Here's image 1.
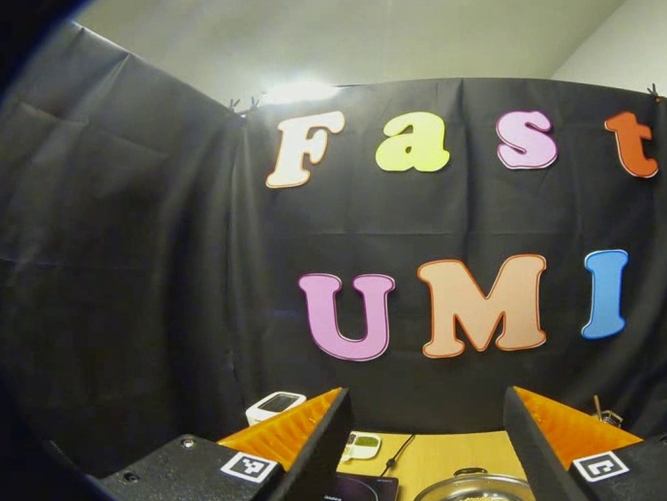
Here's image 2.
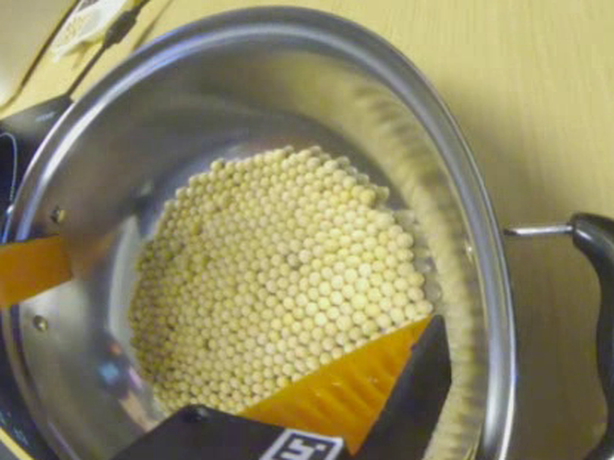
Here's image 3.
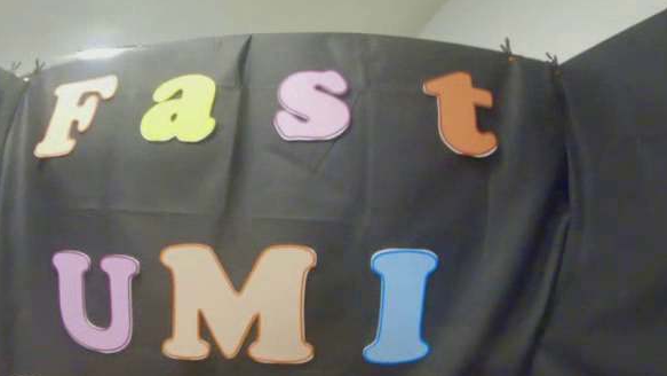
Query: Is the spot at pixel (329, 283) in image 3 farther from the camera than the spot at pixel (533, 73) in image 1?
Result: Nope.
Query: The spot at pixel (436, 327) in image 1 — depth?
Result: 79.9 centimetres.
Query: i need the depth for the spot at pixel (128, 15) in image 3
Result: 175.5 centimetres.
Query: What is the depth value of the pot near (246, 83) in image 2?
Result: 21.8 centimetres.
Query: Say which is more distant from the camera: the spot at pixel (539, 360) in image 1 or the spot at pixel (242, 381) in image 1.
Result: The spot at pixel (242, 381) in image 1.
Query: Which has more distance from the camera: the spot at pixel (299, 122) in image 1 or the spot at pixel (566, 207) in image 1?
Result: The spot at pixel (299, 122) in image 1.
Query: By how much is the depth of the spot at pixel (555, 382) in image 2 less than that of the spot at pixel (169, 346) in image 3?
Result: 57.7 centimetres.
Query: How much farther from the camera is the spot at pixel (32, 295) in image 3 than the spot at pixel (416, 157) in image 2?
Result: 54.1 centimetres.
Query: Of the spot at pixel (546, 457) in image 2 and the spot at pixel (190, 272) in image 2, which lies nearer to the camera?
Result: The spot at pixel (546, 457) in image 2.
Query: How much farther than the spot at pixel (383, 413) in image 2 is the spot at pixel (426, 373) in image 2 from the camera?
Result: 2.3 centimetres.
